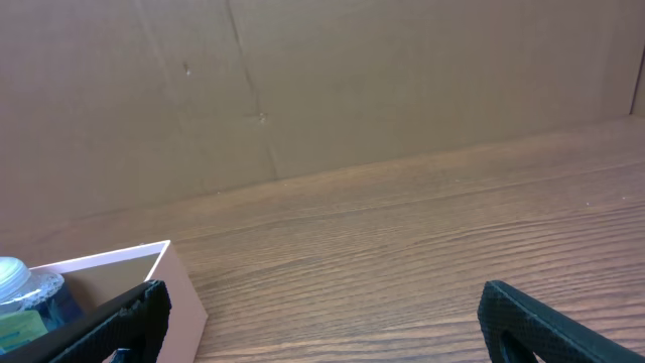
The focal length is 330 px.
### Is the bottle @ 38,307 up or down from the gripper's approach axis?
Move down.

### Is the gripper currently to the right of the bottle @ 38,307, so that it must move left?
yes

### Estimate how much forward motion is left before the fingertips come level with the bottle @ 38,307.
The bottle @ 38,307 is 135 millimeters ahead.

